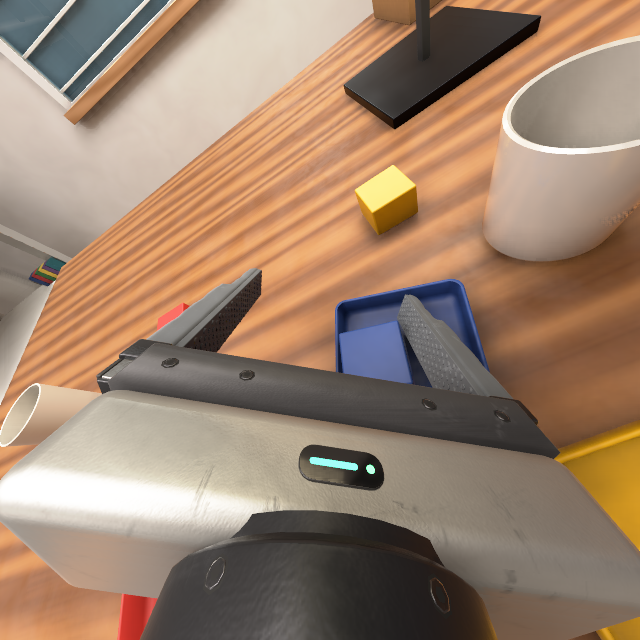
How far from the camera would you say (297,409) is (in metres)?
0.06

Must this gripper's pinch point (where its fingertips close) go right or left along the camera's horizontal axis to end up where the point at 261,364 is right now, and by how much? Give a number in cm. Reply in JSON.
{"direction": "left", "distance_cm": 3.0}

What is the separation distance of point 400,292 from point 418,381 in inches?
3.05

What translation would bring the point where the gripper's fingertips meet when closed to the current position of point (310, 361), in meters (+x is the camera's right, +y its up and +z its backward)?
(-0.020, -0.067, -0.035)

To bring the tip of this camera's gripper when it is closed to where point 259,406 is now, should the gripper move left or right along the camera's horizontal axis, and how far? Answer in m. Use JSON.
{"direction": "left", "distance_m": 0.027}

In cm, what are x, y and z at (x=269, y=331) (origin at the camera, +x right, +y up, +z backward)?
(-6.2, -1.4, -28.2)

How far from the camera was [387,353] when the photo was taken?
0.17 metres

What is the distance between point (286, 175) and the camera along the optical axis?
16.30 inches

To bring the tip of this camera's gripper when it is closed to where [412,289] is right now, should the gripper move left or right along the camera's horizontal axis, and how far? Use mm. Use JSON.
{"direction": "right", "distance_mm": 70}

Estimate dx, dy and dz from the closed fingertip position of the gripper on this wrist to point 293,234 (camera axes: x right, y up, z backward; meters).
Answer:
(-0.049, 0.103, -0.132)

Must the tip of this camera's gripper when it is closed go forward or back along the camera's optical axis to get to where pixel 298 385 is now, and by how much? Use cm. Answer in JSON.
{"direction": "back", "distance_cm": 13.5}

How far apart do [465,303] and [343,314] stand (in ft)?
0.35

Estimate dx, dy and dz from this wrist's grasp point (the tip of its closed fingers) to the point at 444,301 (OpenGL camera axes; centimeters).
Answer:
(10.1, -0.6, 0.0)

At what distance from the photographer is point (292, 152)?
0.44 metres

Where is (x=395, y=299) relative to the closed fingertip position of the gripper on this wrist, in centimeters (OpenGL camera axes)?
(6.1, -0.4, -0.9)

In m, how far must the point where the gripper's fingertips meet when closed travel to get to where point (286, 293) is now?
0.10

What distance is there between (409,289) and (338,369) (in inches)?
3.67

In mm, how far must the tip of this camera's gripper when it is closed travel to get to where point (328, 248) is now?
114

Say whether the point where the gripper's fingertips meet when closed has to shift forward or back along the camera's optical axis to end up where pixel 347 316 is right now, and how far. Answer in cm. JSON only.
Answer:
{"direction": "forward", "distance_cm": 3.3}

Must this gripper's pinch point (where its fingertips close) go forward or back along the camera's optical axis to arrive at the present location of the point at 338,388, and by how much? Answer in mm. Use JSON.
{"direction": "back", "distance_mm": 133}
